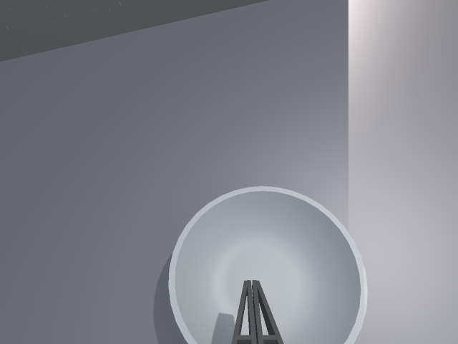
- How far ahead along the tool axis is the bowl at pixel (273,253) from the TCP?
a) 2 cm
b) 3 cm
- b
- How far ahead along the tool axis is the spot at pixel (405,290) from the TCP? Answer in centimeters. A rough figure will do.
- 2 cm
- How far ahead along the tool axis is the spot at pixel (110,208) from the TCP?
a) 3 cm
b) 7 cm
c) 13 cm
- b
